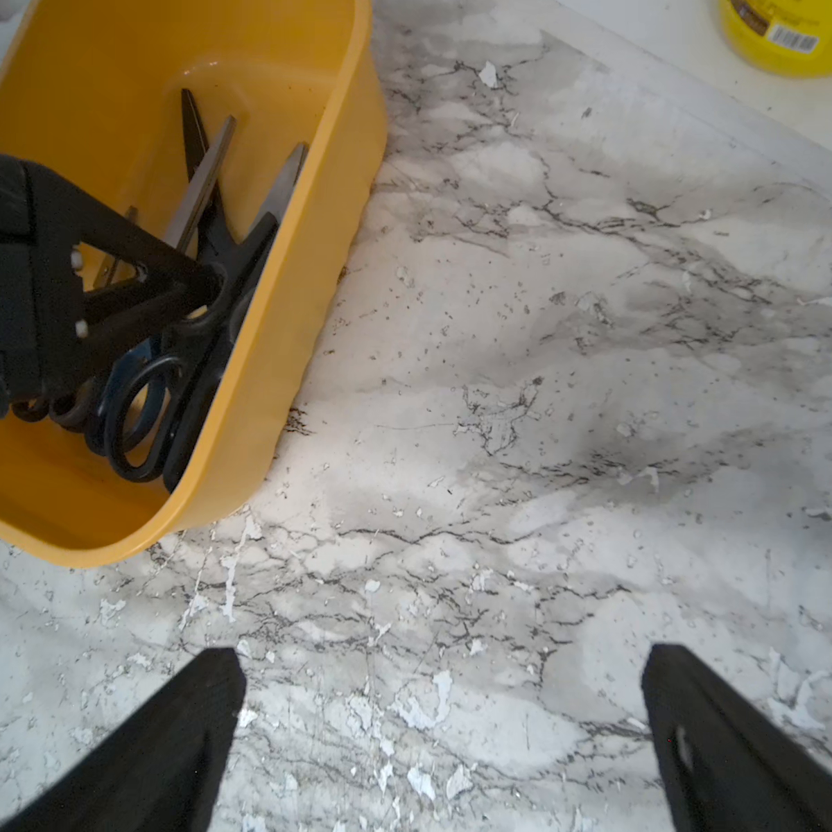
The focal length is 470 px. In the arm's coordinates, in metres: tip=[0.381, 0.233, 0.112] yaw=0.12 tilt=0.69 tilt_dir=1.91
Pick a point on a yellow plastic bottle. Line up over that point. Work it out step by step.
Yellow plastic bottle: pixel (802, 39)
Spot straight below the gripper: (474, 597)
Offset right in the picture ≈ 0.122 m
Offset up in the picture ≈ 0.187 m
Picture right, in the arm's axes = (cos(yaw), sin(yaw)) = (cos(0.12), sin(0.12)) = (0.993, 0.120)
Picture up, in the arm's axes = (-sin(yaw), cos(yaw)) = (-0.120, 0.993)
Move = offset right × picture right + offset up × picture up = 0.122 × (0.993, 0.120) + 0.187 × (-0.120, 0.993) = (0.099, 0.200) m
Goal = tip + move = (0.381, 0.233) + (0.099, 0.200) = (0.480, 0.433) m
Distance to move = √(0.099² + 0.200²) = 0.223 m
Lined up before the move (within 0.02 m)? 0.223 ≥ 0.02, so no
